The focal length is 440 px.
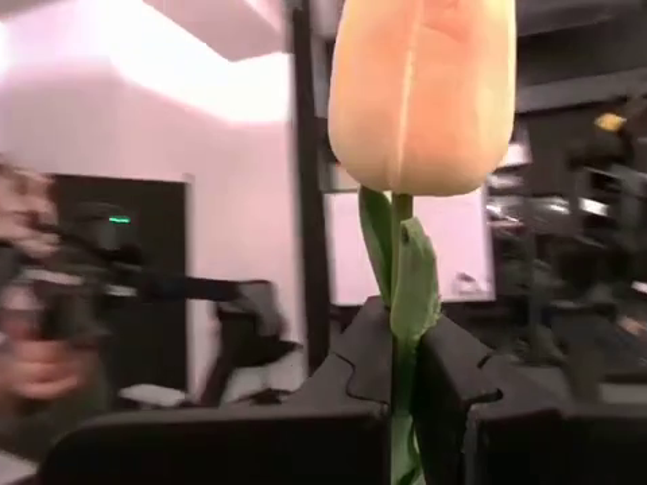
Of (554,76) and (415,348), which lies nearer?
(415,348)

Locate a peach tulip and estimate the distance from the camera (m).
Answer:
(423, 88), 0.082 m

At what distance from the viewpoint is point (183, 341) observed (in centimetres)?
268.4

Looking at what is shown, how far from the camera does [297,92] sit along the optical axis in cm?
62.4

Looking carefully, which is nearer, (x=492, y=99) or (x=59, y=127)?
(x=492, y=99)

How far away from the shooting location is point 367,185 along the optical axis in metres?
0.089

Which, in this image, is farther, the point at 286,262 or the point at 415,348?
the point at 286,262

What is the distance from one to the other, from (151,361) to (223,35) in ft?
6.948

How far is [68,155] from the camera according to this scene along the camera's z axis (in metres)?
2.776

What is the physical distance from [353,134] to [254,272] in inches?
135.36

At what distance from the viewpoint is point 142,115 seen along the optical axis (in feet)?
9.209

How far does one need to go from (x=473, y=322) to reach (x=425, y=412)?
3339mm

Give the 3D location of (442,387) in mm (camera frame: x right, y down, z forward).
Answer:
(19, 23, 69)

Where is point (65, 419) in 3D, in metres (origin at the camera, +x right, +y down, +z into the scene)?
(-0.998, 0.690, 1.786)

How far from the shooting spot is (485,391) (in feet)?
0.198

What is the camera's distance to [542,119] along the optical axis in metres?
3.216

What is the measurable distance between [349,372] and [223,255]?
330.3 centimetres

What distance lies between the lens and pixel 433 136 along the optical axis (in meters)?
0.084
